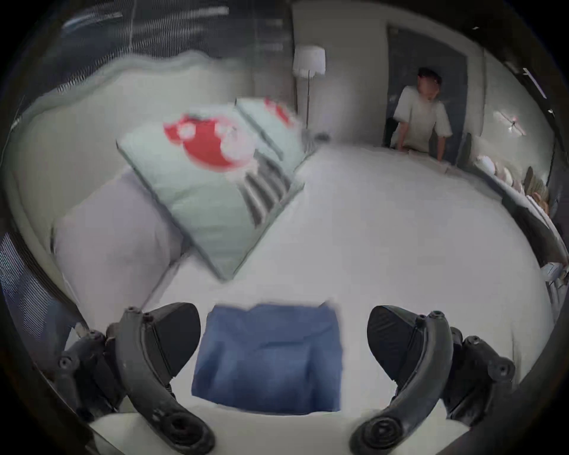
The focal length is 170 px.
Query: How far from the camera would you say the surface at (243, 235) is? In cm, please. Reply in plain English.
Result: Measured from the camera, the surface at (243, 235) is 35.0 centimeters away.
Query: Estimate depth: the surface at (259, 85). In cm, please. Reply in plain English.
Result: Seen from the camera, the surface at (259, 85) lies at a depth of 115.7 centimeters.
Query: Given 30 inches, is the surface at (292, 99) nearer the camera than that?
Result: no
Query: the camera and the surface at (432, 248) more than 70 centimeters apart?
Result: no
